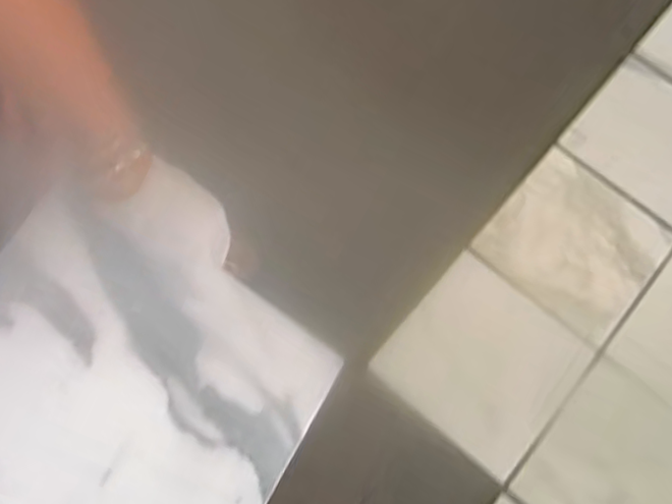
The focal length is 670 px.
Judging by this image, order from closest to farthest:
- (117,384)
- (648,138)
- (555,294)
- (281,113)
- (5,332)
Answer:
(5,332)
(117,384)
(555,294)
(648,138)
(281,113)

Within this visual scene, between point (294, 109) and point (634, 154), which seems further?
point (294, 109)

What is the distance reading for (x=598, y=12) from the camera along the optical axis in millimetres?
1811

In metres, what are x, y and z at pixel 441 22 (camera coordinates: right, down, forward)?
(0.312, -0.686, 2.037)

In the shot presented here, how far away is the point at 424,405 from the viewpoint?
4.110 ft

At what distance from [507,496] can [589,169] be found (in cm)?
69.8

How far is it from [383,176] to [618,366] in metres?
1.009

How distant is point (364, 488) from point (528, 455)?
0.297m

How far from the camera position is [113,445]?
53.7 centimetres

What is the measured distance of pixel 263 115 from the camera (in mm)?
2153

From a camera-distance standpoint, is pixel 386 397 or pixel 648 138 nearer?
pixel 386 397

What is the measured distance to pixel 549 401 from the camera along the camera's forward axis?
1.259 meters

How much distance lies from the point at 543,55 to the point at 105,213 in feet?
5.424

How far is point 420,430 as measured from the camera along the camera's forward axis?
124.0 centimetres

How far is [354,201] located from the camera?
6.596ft

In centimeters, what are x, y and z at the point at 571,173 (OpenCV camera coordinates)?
(49.4, -16.5, 144.8)

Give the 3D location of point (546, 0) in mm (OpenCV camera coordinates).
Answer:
(572, -688, 1877)

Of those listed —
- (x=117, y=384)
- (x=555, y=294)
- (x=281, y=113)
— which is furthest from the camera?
(x=281, y=113)

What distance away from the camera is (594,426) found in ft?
4.058

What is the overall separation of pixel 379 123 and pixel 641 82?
79.8 centimetres

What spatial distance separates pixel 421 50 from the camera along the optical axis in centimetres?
207.1

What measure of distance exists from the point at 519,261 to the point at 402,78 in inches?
36.30

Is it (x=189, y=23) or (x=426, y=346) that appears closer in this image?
(x=426, y=346)
